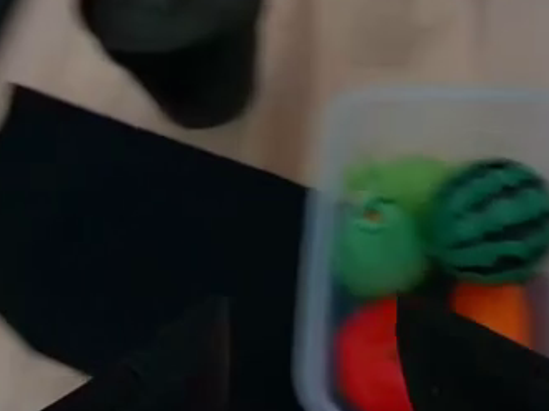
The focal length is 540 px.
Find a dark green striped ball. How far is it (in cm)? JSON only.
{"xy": [493, 217], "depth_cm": 23.8}
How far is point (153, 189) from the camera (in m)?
0.374
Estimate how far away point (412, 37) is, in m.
0.415
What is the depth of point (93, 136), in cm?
39.7
